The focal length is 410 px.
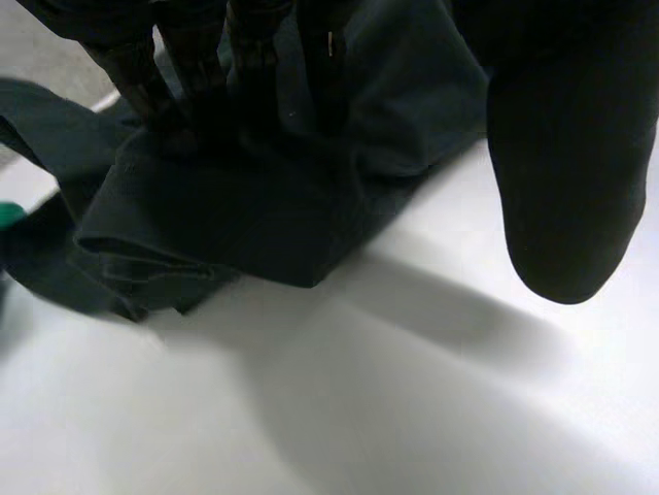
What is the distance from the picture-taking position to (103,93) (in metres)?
0.566

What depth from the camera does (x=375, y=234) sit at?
0.207 meters

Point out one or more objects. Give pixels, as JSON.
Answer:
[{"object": "bunched cloth", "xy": [257, 206]}]

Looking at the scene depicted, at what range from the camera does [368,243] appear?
0.205 meters

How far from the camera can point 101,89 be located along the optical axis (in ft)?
1.849

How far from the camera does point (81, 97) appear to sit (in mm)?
560

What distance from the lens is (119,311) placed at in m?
0.224
